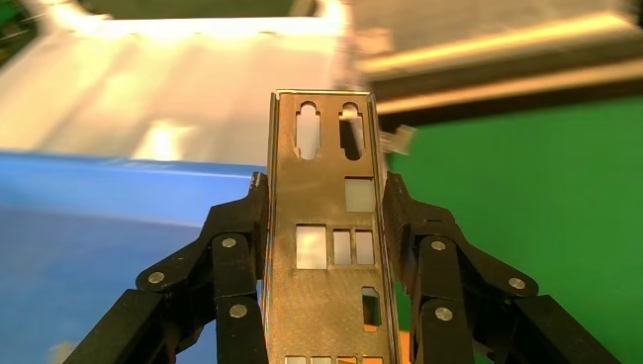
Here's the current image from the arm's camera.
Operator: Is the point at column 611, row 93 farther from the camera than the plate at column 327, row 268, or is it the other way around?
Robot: The point at column 611, row 93.
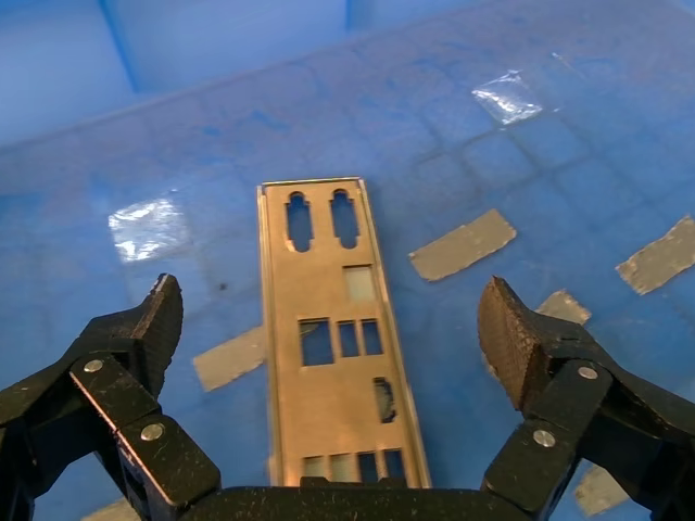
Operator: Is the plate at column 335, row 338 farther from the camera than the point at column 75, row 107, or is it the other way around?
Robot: The point at column 75, row 107.
